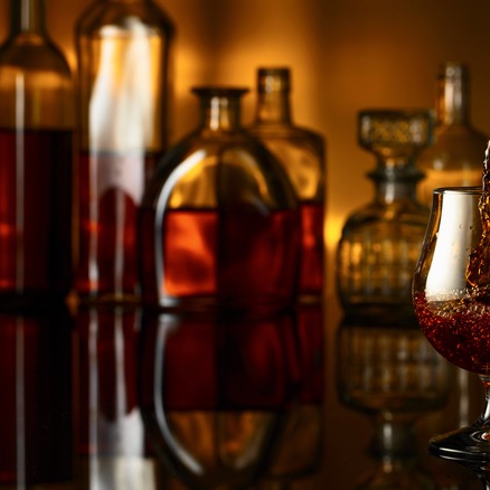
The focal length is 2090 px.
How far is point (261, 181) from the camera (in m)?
1.597
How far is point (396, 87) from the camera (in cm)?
183.8
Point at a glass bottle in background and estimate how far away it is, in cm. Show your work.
Pixel: (298, 168)
Edge pixels: (271, 69), (322, 293)
Size in the image = √((322 − 271)² + (293 − 69)²) = 230 px
Physical size ≈ 18.8 cm
Depth = focal length × physical size ÷ size in the image = 2090 × 18.8 ÷ 230 = 170.8 cm
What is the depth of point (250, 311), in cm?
160.8
